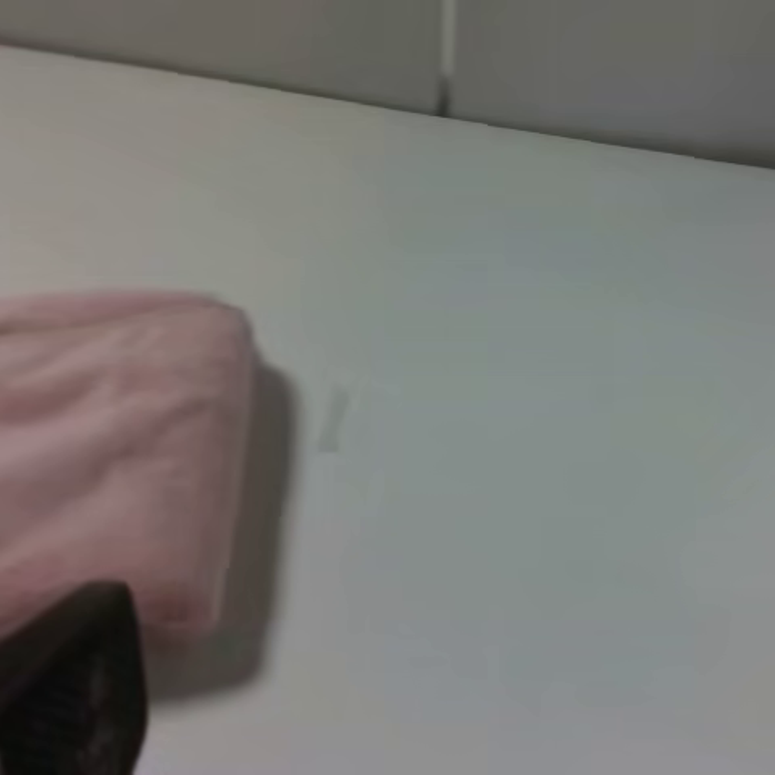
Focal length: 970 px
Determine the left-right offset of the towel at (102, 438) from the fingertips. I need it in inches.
5.8 in to the left
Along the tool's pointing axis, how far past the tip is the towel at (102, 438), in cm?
about 23.8 cm
